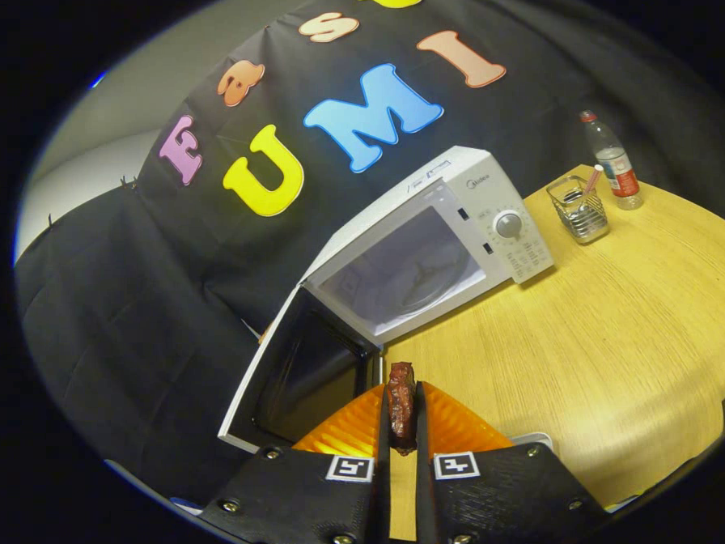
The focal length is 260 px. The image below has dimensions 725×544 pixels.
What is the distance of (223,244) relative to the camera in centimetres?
96.8

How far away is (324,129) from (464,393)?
86.4 centimetres

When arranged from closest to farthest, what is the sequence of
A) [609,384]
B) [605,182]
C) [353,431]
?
[353,431] → [609,384] → [605,182]

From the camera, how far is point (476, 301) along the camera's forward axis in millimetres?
436

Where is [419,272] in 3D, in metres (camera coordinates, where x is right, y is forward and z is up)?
(0.125, 0.573, -0.001)

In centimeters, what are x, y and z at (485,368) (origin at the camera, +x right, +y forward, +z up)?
(16.8, 31.7, -15.5)

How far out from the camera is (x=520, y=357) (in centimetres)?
28.8

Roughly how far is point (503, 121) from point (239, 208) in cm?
95.7

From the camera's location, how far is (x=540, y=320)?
306mm

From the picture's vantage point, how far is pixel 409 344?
1.563 feet

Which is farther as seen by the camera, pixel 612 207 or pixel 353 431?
pixel 612 207

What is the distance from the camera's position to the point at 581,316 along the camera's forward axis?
0.256 metres

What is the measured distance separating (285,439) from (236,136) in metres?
1.032

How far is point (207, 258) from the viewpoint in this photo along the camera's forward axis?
3.245 ft

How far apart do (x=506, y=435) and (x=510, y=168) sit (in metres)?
0.766

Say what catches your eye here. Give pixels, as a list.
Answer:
- wooden table [646, 320]
- clear square holder [583, 210]
- plastic water bottle [612, 162]
- white microwave [444, 223]

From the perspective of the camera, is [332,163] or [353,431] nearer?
[353,431]

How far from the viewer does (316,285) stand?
46.1 cm
